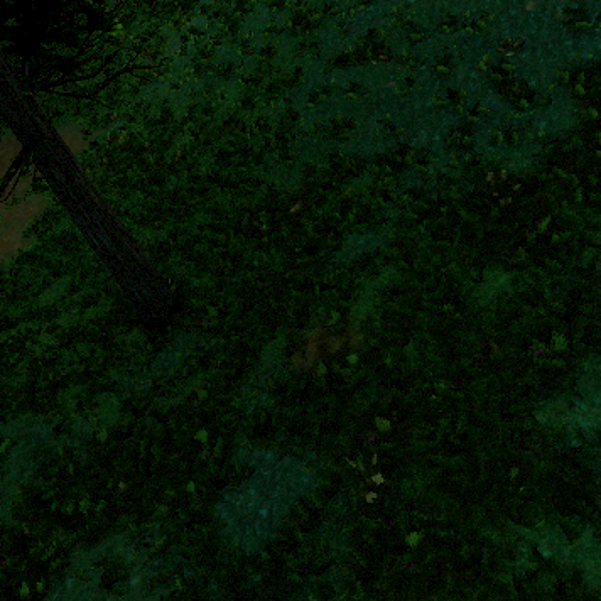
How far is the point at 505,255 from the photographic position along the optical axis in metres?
9.10

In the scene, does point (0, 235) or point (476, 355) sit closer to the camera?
point (476, 355)

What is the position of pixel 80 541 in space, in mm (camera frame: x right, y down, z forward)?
(-3479, 3781, 8494)

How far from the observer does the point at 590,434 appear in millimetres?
6959

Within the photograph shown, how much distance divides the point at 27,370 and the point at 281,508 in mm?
7402

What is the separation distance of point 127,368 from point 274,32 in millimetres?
10612

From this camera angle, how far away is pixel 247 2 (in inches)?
686

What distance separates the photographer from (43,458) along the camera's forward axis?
32.1ft

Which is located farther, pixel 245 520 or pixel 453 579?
pixel 245 520

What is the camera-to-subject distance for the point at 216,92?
16.9 meters

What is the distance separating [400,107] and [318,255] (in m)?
3.94

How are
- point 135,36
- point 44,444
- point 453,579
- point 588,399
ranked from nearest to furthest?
point 453,579 < point 588,399 < point 44,444 < point 135,36

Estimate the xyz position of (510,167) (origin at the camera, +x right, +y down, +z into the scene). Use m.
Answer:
(3.92, -2.49, 10.15)

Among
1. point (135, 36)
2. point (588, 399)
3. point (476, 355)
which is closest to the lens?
point (588, 399)

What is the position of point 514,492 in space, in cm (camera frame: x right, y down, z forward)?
(263, 236, 678)

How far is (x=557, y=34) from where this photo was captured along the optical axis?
1031cm

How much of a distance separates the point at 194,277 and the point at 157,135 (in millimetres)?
6755

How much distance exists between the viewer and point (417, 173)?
1139 cm

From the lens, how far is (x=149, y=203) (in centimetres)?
1607

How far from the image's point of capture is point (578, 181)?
9.25m

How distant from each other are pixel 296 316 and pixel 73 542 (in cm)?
555

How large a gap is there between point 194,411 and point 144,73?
16.2 m

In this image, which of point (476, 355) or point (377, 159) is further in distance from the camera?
point (377, 159)
